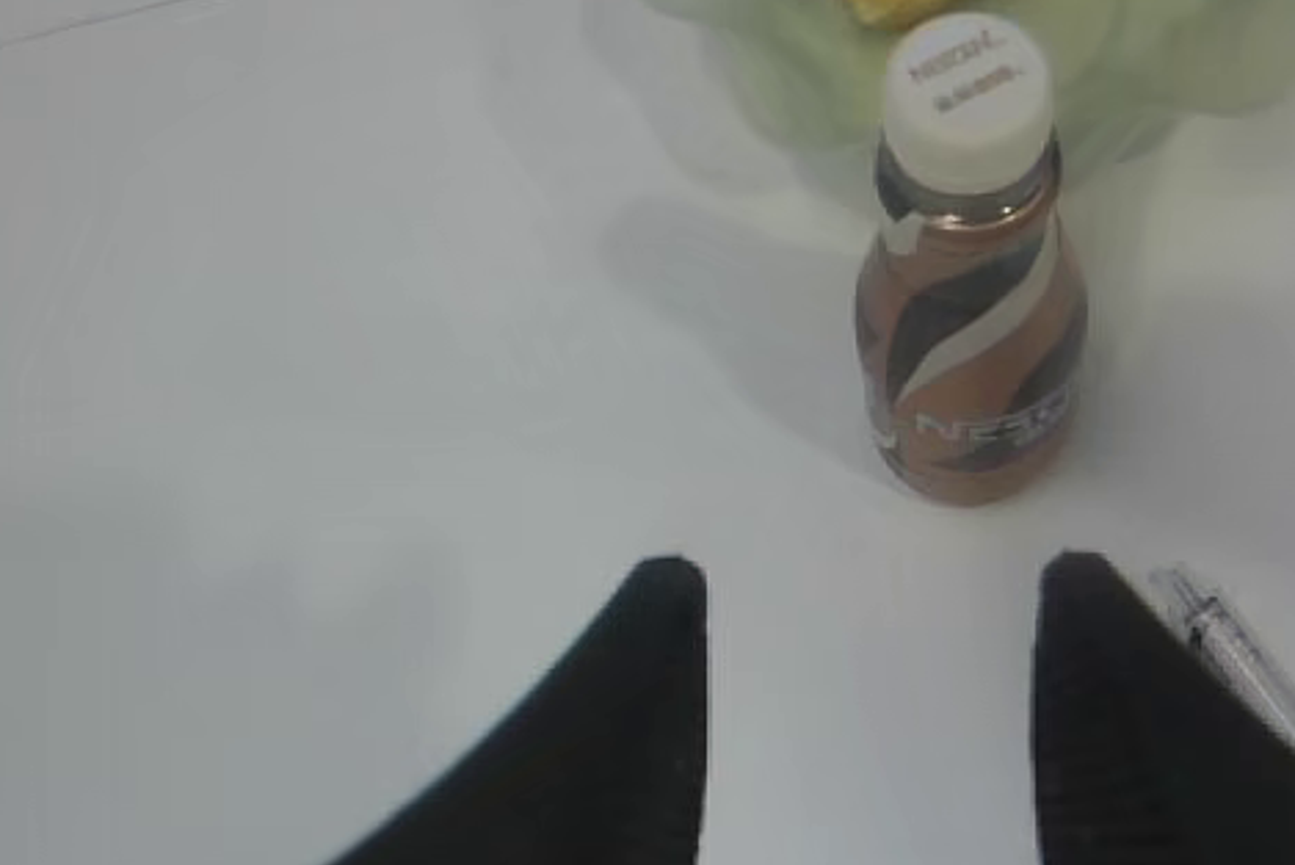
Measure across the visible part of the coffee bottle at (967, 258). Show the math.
Physical span ≈ 4.5 cm
Opposite edges: (868, 258), (1072, 258)
Apparent span = 1072 − 868 = 204 px
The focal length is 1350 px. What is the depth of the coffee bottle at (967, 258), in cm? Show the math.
Depth = focal length × physical span ÷ apparent span = 1350 × 4.5 ÷ 204 = 29.8 cm
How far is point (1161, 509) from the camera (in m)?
0.376
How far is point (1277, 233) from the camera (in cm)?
41.4
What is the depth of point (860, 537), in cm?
38.0
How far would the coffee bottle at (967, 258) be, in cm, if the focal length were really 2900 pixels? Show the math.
Depth = focal length × physical span ÷ apparent span = 2900 × 4.5 ÷ 204 = 64.0 cm
